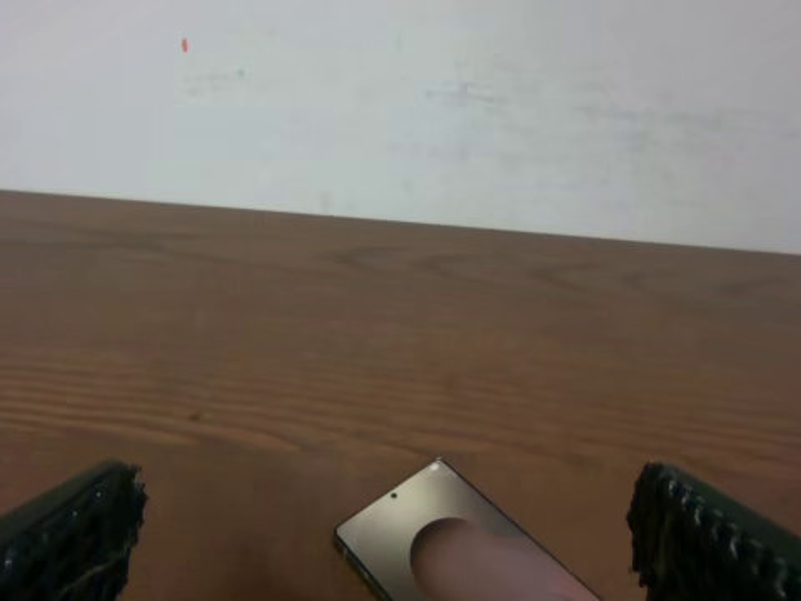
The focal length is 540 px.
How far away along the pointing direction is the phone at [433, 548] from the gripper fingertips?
0.115 m

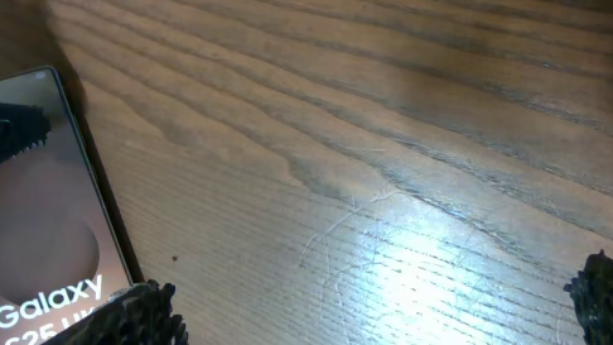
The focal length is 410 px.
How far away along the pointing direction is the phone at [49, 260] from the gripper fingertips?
0.114 m

